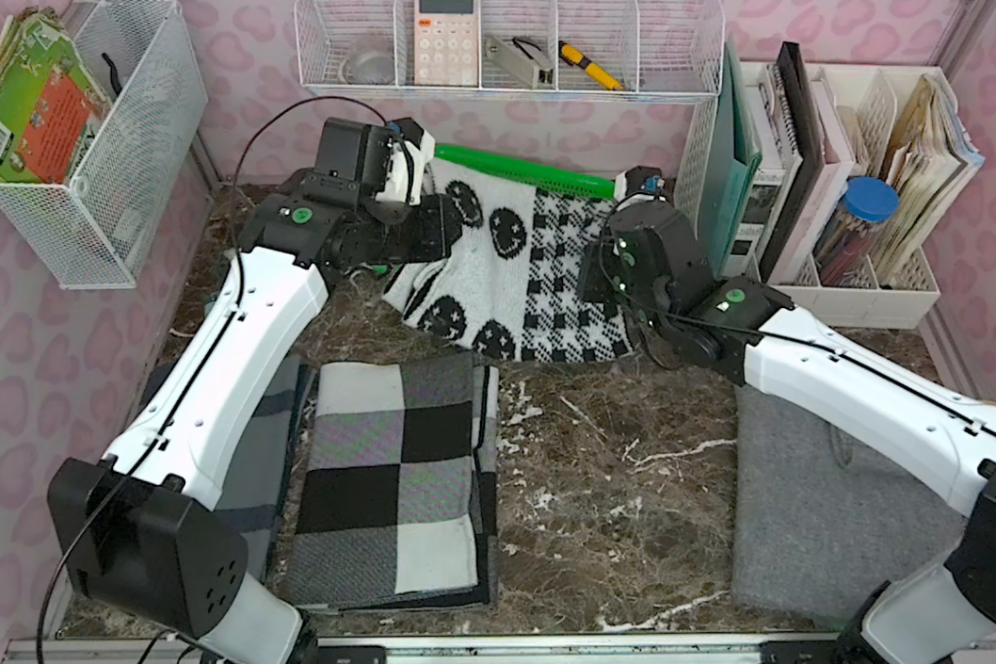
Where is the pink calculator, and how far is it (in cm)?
(446, 23), 96.4 cm
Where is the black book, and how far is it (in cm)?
(791, 65), 93.5 cm
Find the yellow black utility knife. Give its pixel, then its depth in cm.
(600, 75), 99.5 cm
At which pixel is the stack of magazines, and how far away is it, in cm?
(932, 154), 88.8 cm
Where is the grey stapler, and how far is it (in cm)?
(535, 69), 90.9 cm
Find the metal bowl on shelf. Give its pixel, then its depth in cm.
(365, 68), 96.3 cm
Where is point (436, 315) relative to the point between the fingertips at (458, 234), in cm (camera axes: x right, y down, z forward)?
-2.4, 9.1, -1.9
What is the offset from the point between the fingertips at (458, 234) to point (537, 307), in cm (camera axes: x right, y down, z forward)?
9.0, 8.8, 4.7
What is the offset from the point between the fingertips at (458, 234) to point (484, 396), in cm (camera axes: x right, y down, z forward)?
2.3, 22.0, 15.5
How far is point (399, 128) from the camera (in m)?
0.72
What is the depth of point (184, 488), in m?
0.42
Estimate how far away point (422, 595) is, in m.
0.80
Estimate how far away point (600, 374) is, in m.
0.99
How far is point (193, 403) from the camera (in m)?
0.45
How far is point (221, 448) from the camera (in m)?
0.46
